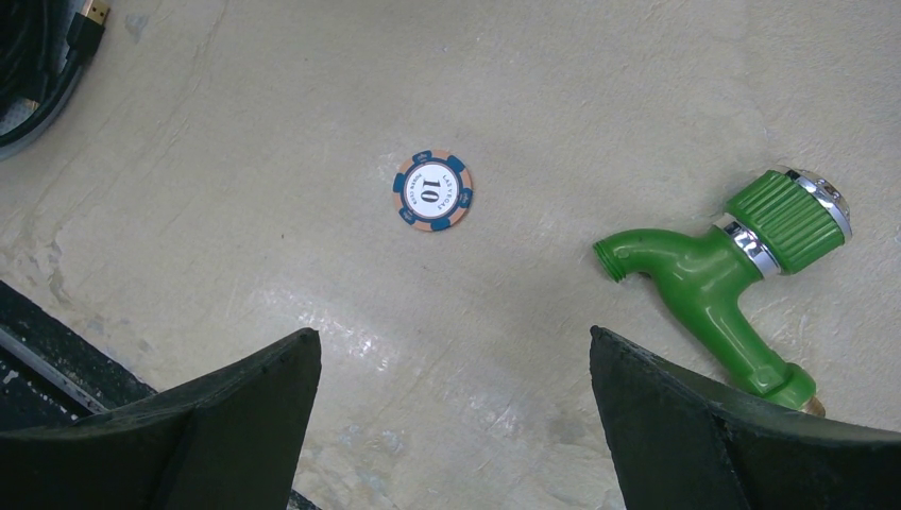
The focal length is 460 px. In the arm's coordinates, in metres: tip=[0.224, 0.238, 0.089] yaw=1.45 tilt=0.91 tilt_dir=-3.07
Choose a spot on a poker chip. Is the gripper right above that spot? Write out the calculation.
Poker chip: pixel (432, 181)
Going straight down, the gripper lands at: (491, 327)
Offset right in the picture ≈ -0.028 m
Offset up in the picture ≈ 0.071 m
Picture right, in the arm's axes = (cos(yaw), sin(yaw)) = (cos(1.45), sin(1.45)) = (0.121, 0.993)
Picture up, in the arm's axes = (-sin(yaw), cos(yaw)) = (-0.993, 0.121)
Move = offset right · picture right + offset up · picture up = -0.028 · (0.121, 0.993) + 0.071 · (-0.993, 0.121) = (-0.074, -0.019) m
New position = tip + move = (0.224, 0.238) + (-0.074, -0.019) = (0.150, 0.219) m
Length of the move = √((-0.074)² + (-0.019)²) = 0.076 m
Lined up (within 0.02 m)? 0.076 ≥ 0.02, so no
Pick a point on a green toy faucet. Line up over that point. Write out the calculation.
Green toy faucet: pixel (783, 223)
Going straight down, the gripper lands at: (491, 327)
Offset right in the picture ≈ 0.113 m
Offset up in the picture ≈ 0.042 m
Picture right, in the arm's axes = (cos(yaw), sin(yaw)) = (cos(1.45), sin(1.45)) = (0.121, 0.993)
Picture up, in the arm's axes = (-sin(yaw), cos(yaw)) = (-0.993, 0.121)
Move = offset right · picture right + offset up · picture up = 0.113 · (0.121, 0.993) + 0.042 · (-0.993, 0.121) = (-0.028, 0.117) m
New position = tip + move = (0.224, 0.238) + (-0.028, 0.117) = (0.196, 0.355) m
Length of the move = √((-0.028)² + 0.117²) = 0.120 m
Already lined up (within 0.02 m)? 0.120 ≥ 0.02, so no
